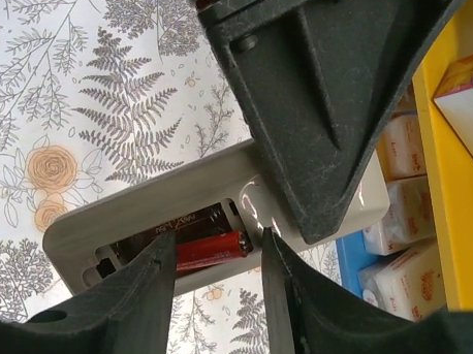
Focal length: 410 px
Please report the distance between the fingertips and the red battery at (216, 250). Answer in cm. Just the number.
0.4
